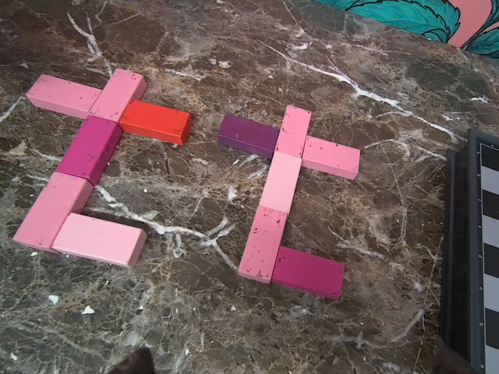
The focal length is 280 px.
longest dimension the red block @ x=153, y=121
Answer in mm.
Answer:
67 mm
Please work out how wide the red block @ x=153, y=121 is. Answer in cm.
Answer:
3.2 cm
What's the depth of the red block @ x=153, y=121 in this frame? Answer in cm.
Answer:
27.3 cm
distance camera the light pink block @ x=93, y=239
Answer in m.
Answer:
0.223 m
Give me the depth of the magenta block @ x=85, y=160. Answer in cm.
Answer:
24.6 cm
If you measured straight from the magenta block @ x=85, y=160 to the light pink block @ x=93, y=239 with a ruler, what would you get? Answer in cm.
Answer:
7.1 cm
